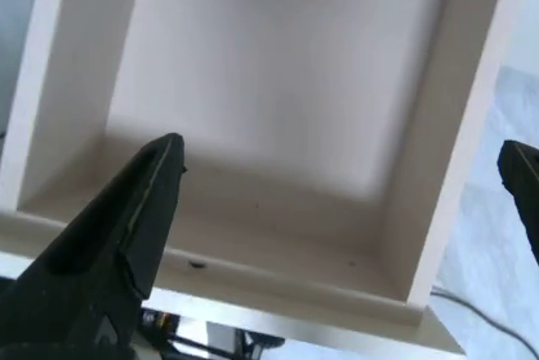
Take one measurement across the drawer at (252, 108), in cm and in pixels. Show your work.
Real size ≈ 33.7 cm
Endpoints: (21, 67), (474, 148)
Size in pixels = √((474 − 21)² + (148 − 67)²) = 460 px
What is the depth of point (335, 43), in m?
0.44
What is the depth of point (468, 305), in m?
0.89
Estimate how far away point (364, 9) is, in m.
0.43
